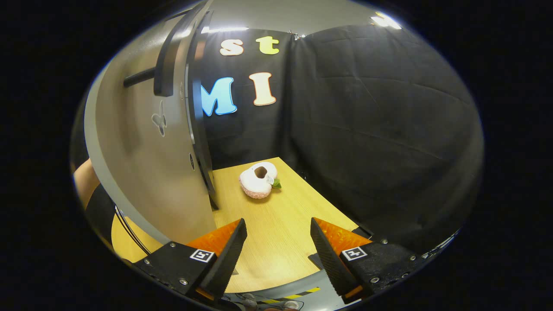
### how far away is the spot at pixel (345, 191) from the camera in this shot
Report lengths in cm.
81.0

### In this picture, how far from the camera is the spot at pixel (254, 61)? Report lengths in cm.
78.0

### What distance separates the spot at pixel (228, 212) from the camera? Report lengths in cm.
47.0

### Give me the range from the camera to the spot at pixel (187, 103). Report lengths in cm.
28.2

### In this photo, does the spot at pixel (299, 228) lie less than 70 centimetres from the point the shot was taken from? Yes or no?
Yes.

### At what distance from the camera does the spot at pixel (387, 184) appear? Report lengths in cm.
59.1

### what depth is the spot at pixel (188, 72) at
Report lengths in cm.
23.7

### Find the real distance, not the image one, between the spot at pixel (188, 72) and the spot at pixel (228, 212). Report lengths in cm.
54.4

